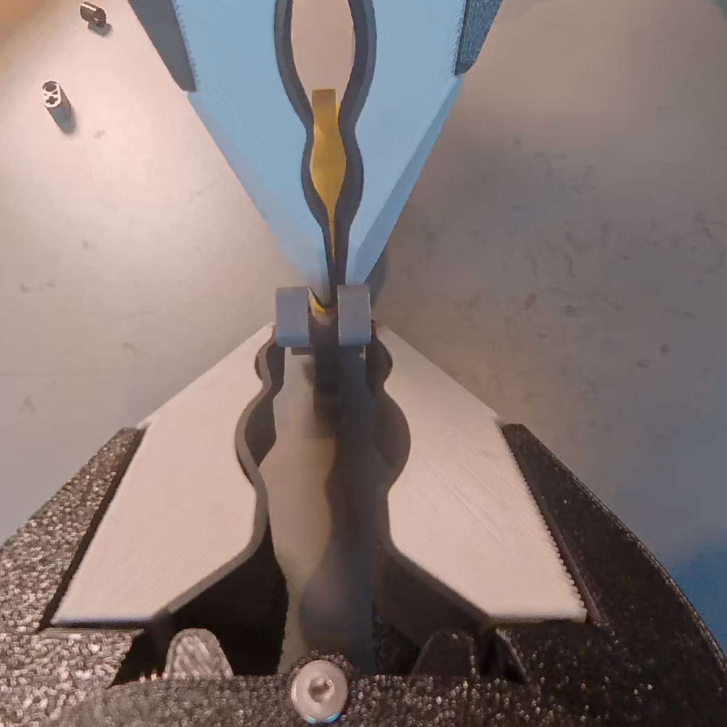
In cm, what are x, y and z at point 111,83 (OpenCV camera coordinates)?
(-11.1, -12.2, 21.3)

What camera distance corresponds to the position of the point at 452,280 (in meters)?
0.183

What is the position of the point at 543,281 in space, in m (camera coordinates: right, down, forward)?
(0.065, -0.029, 0.184)

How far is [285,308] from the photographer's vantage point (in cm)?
12.1

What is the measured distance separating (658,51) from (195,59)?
0.219m

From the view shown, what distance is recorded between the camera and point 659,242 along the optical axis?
0.630 feet

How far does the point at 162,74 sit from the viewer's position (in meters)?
0.216

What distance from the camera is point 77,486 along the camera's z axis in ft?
0.257

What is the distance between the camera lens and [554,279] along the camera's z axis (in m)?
0.185

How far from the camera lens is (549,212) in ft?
0.642

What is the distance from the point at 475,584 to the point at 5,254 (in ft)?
0.663

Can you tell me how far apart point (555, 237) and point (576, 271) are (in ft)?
0.051

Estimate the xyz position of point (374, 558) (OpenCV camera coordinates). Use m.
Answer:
(0.003, 0.059, 0.147)

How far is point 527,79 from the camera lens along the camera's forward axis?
22.0 centimetres

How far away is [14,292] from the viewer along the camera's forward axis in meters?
0.175

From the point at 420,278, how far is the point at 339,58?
0.116 meters

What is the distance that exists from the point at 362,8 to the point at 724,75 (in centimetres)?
20.1
